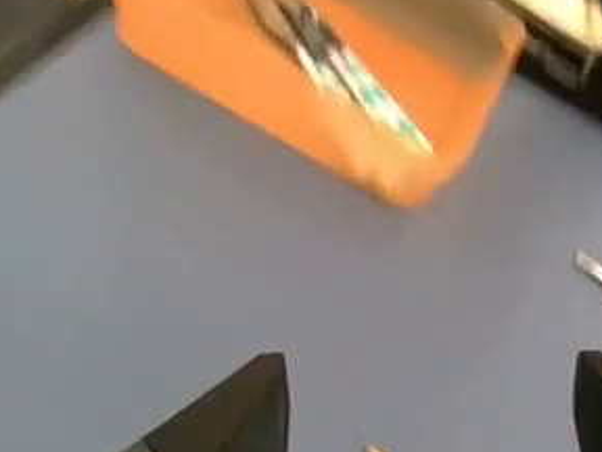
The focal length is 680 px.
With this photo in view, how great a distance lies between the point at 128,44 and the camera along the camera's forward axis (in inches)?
18.52

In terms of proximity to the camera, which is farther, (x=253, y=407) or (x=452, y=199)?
(x=452, y=199)

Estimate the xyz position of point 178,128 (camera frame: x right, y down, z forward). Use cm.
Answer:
(-7.7, -6.2, 44.8)

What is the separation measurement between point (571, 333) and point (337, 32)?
0.959 ft

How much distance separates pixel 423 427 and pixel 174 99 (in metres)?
0.266

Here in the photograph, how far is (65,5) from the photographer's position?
0.483 meters

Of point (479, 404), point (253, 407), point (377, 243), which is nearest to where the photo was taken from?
point (253, 407)

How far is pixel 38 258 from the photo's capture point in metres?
0.373

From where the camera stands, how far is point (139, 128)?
44.0 centimetres

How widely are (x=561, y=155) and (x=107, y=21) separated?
1.171 feet

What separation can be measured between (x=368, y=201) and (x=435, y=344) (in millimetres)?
109

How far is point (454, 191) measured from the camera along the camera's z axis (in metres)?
0.484

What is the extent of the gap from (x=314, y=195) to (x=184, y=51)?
12.3 cm

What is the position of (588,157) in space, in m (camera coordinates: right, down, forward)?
(0.240, -0.057, 0.547)

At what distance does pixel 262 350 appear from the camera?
14.73 inches

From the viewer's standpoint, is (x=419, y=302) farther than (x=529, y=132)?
No

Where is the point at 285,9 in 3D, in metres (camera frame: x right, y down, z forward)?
(-0.010, -0.165, 0.535)

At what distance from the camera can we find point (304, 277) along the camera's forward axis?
40.9 cm

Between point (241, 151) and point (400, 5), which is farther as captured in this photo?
point (400, 5)

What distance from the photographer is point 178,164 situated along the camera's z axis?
0.432 metres

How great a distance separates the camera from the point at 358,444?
35.5 cm

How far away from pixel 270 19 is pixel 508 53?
0.179m

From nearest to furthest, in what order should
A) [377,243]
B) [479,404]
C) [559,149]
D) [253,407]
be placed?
[253,407], [479,404], [377,243], [559,149]
